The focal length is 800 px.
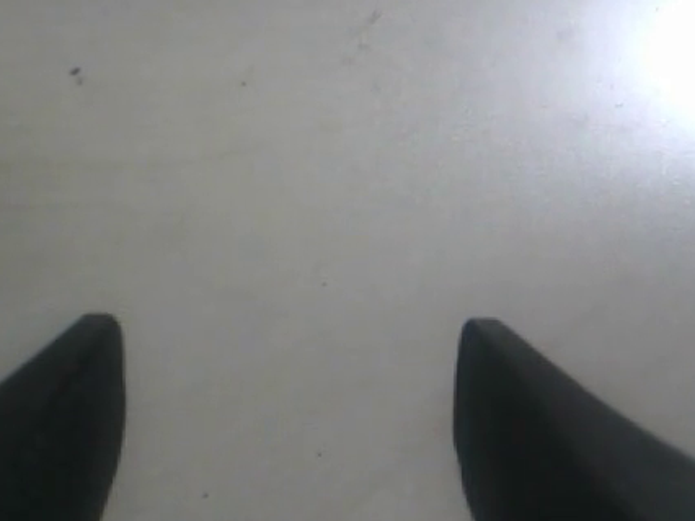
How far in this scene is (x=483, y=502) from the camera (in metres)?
0.112

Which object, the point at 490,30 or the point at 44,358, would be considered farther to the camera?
the point at 490,30

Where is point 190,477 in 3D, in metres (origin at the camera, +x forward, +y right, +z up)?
(0.153, -0.030, -0.040)

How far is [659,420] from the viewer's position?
278 millimetres

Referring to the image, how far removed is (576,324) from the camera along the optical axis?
0.793 ft

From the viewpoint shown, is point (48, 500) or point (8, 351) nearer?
point (48, 500)

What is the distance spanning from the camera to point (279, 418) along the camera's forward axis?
0.167 metres

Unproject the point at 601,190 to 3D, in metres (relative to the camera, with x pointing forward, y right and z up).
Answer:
(0.248, 0.077, 0.022)

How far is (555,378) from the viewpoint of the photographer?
0.101 meters

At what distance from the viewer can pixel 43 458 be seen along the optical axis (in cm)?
8.4

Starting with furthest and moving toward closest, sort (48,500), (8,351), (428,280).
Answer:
1. (428,280)
2. (8,351)
3. (48,500)

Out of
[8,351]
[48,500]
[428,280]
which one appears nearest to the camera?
[48,500]

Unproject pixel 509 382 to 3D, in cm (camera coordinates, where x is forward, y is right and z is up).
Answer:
(10.1, 2.0, -1.5)

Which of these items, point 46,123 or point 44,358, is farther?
point 46,123

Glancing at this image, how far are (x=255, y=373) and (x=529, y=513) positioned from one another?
7.7 cm

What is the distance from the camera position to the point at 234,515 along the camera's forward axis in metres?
0.161

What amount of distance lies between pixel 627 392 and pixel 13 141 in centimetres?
20.5

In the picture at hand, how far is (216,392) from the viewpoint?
0.156 m

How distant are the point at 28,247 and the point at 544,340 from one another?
149mm

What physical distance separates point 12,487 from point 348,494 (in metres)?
0.115

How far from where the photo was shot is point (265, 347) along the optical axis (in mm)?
163

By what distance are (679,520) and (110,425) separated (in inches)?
2.83

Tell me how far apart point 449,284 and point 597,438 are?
0.116 meters
